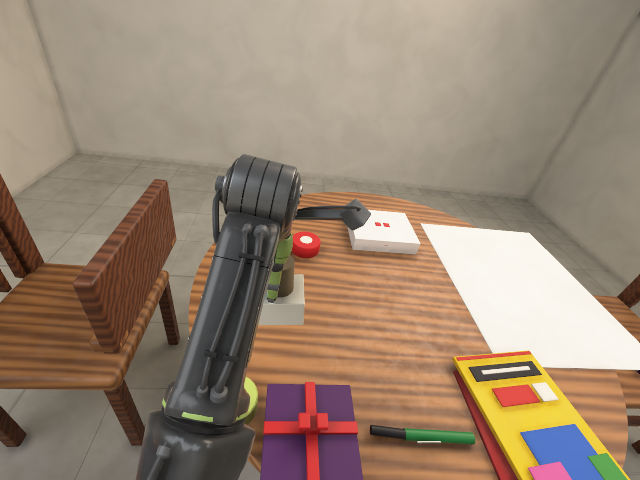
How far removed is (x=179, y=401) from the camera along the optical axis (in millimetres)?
233

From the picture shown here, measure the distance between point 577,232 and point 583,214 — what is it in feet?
0.61

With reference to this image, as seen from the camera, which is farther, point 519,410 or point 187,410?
point 519,410

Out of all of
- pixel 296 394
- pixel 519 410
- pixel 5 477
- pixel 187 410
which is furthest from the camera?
pixel 5 477

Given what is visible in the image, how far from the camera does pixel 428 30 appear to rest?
278.6cm

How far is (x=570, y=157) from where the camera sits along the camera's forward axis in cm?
336.0

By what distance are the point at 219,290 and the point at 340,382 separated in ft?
2.28

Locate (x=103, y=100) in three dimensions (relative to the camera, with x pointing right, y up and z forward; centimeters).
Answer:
(-202.6, 130.5, 296.6)

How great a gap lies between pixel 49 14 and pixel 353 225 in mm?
3620

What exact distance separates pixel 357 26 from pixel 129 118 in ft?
7.53

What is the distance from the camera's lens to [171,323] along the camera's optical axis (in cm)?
158.4

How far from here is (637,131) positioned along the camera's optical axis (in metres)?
2.74

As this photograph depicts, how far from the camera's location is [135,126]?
312.3 centimetres

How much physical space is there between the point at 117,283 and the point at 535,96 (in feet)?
12.77

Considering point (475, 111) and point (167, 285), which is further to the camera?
point (475, 111)

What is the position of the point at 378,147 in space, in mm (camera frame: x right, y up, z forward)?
(628, 993, 3403)

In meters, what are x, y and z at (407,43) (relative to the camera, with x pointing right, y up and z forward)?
(0.783, 1.758, 2.836)

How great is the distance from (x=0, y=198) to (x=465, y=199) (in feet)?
12.49

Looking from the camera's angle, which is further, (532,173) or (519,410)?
(532,173)

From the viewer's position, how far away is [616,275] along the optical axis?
281.8 cm

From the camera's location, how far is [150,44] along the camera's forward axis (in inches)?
107.28

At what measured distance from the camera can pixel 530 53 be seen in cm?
294.4

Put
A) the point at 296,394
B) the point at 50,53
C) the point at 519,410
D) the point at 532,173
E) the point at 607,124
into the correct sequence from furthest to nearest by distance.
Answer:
1. the point at 532,173
2. the point at 607,124
3. the point at 50,53
4. the point at 519,410
5. the point at 296,394
